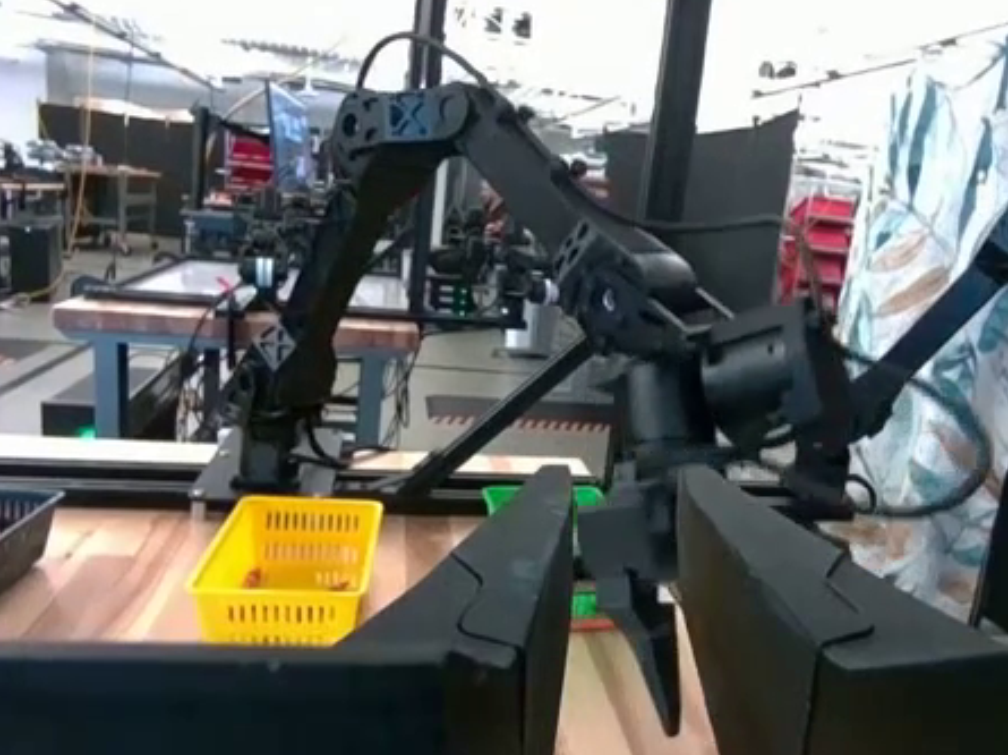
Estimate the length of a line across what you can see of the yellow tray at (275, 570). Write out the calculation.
Physical span ≈ 13.3 cm
Opposite edges: (198, 567), (370, 575)
Span in the image = sqrt((370 - 198)^2 + (575 - 567)^2) = 172 px
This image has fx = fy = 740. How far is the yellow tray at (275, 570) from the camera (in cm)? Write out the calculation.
Distance from the camera = focal length * physical span / span in the image = 740 * 13.3 / 172 = 57.2 cm
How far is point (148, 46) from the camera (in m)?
4.58
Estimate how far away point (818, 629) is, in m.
0.06
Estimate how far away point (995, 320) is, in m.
1.80
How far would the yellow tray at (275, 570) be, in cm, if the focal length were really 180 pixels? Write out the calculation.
Distance from the camera = focal length * physical span / span in the image = 180 * 13.3 / 172 = 13.9 cm
